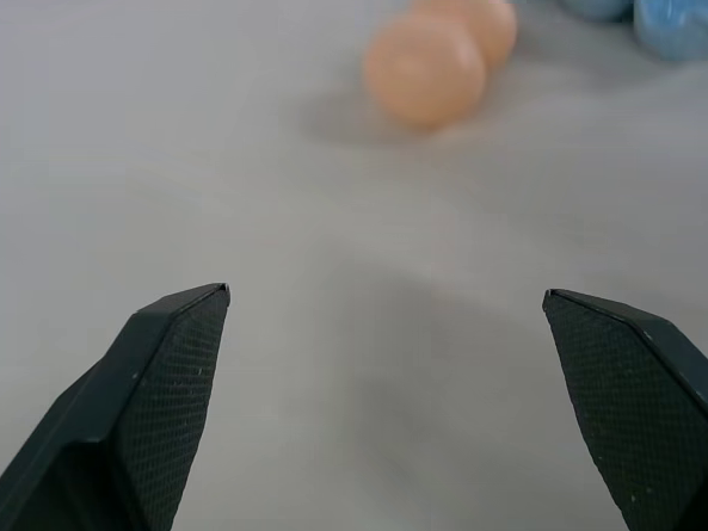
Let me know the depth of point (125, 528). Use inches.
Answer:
approx. 2.4 in
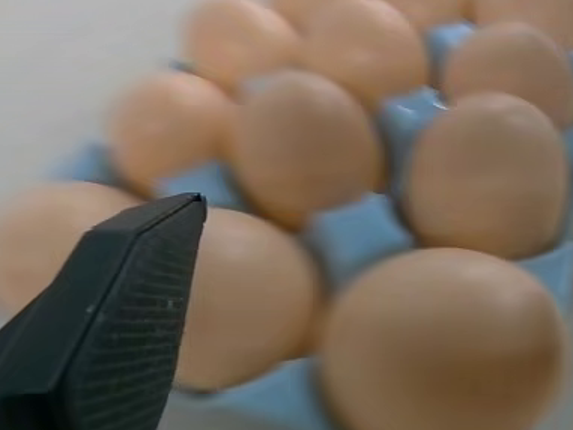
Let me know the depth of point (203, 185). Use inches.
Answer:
approx. 6.5 in
